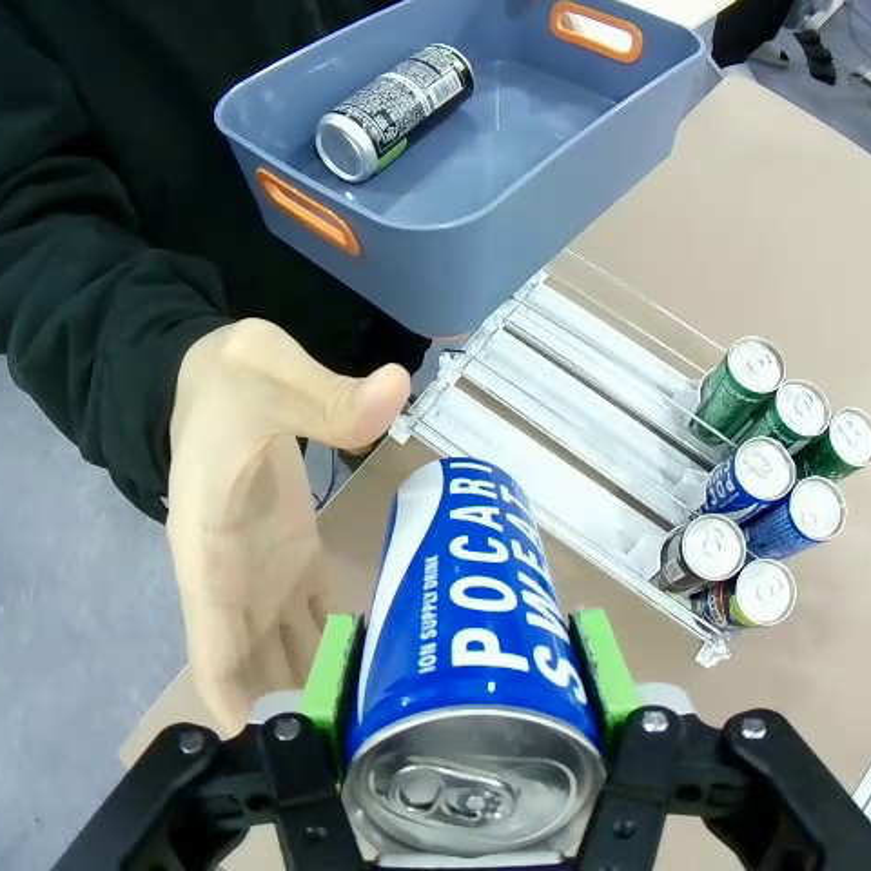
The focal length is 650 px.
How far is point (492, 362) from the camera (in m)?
0.658
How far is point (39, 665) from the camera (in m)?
1.375
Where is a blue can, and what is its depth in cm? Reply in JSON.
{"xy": [474, 761], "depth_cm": 11.1}
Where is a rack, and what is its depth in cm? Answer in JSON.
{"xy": [570, 391], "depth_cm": 64.5}
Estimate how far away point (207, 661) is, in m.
0.231
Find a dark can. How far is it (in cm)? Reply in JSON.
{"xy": [392, 109], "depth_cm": 37.8}
